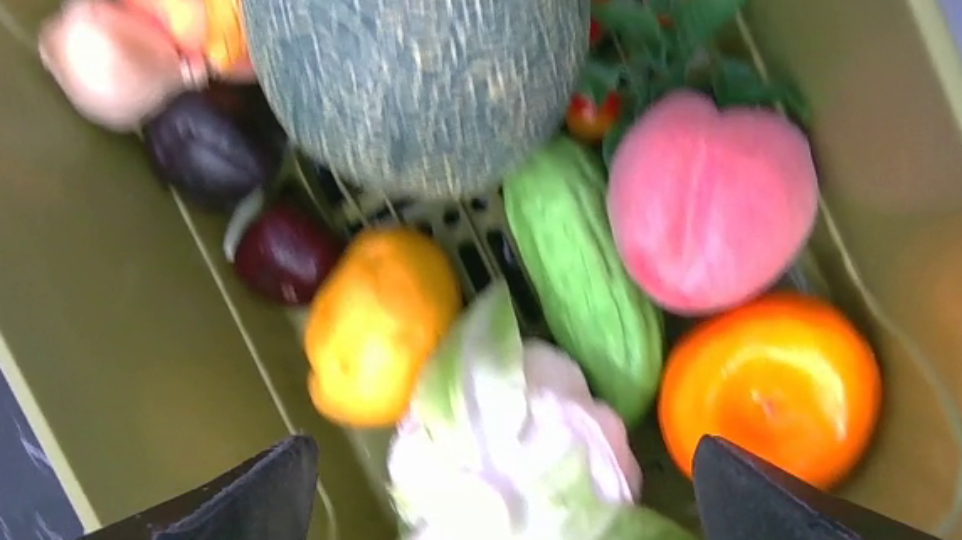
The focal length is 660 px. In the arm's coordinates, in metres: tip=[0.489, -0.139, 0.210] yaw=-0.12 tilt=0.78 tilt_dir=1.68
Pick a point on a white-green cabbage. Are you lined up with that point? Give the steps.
White-green cabbage: pixel (513, 470)
Spot straight below the gripper: (572, 382)
Error right in the image ≈ -0.019 m
Error up in the image ≈ -0.029 m
Image right, in the arm's axes = (cos(yaw), sin(yaw)) = (cos(-0.12), sin(-0.12)) = (0.993, -0.120)
Image up, in the arm's axes = (-sin(yaw), cos(yaw)) = (0.120, 0.993)
Move = error right · image right + error up · image up = -0.019 · (0.993, -0.120) + (-0.029) · (0.120, 0.993) = (-0.022, -0.027) m
New position = tip + move = (0.489, -0.139) + (-0.022, -0.027) = (0.467, -0.166) m
Length of the move = √((-0.022)² + (-0.027)²) = 0.035 m
Lined up (within 0.02 m)? 0.035 ≥ 0.02, so no
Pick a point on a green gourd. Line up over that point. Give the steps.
Green gourd: pixel (416, 73)
Spot straight below the gripper: (572, 382)
Error right in the image ≈ -0.037 m
Error up in the image ≈ 0.100 m
Image right, in the arm's axes = (cos(yaw), sin(yaw)) = (cos(-0.12), sin(-0.12)) = (0.993, -0.120)
Image up, in the arm's axes = (-sin(yaw), cos(yaw)) = (0.120, 0.993)
Move = error right · image right + error up · image up = -0.037 · (0.993, -0.120) + 0.100 · (0.120, 0.993) = (-0.025, 0.104) m
New position = tip + move = (0.489, -0.139) + (-0.025, 0.104) = (0.464, -0.035) m
Length of the move = √((-0.025)² + 0.104²) = 0.107 m
Already lined up (within 0.02 m)? 0.107 ≥ 0.02, so no
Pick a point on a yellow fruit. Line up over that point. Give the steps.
Yellow fruit: pixel (387, 305)
Spot straight below the gripper: (572, 382)
Error right in the image ≈ -0.077 m
Error up in the image ≈ 0.031 m
Image right, in the arm's axes = (cos(yaw), sin(yaw)) = (cos(-0.12), sin(-0.12)) = (0.993, -0.120)
Image up, in the arm's axes = (-sin(yaw), cos(yaw)) = (0.120, 0.993)
Move = error right · image right + error up · image up = -0.077 · (0.993, -0.120) + 0.031 · (0.120, 0.993) = (-0.073, 0.040) m
New position = tip + move = (0.489, -0.139) + (-0.073, 0.040) = (0.416, -0.099) m
Length of the move = √((-0.073)² + 0.040²) = 0.083 m
Already lined up (within 0.02 m)? 0.083 ≥ 0.02, so no
